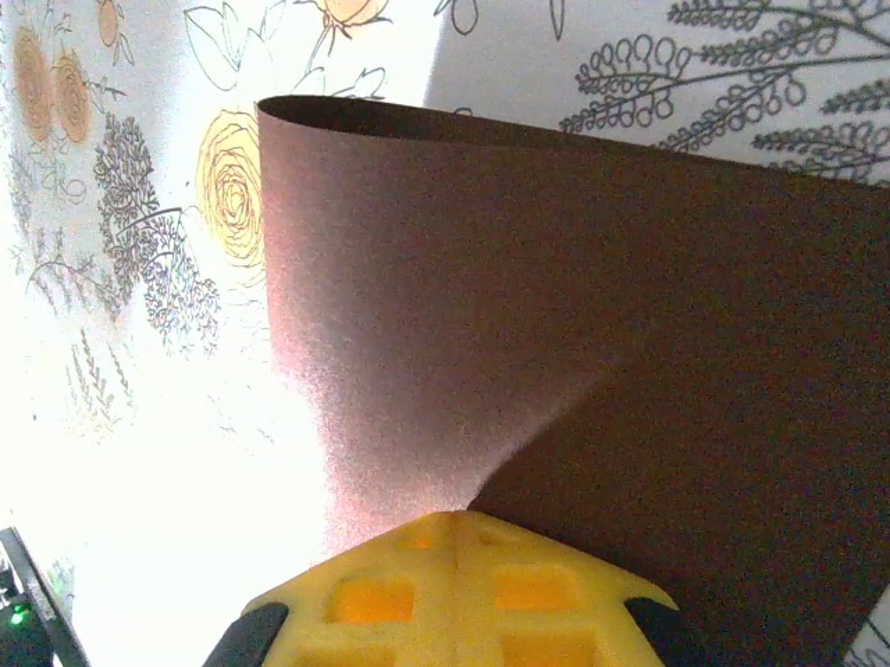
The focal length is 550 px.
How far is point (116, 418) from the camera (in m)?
0.21
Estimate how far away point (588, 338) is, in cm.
6.9
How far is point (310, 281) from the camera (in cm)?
10.1
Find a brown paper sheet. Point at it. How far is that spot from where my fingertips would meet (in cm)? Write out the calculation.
Where the fingertips would meet: pixel (456, 539), depth ≈ 9.3 cm
Brown paper sheet: pixel (490, 285), depth ≈ 7.5 cm
Ahead = object depth - fingertip depth = 7.5 - 9.3 = -1.8 cm
Right of the fingertips ≈ 0.4 cm
Down from the fingertips ≈ -4.2 cm
Straight-line distance = √(ahead² + right² + down²) = √((-1.8)² + 0.4² + (-4.2)²) = 4.6 cm
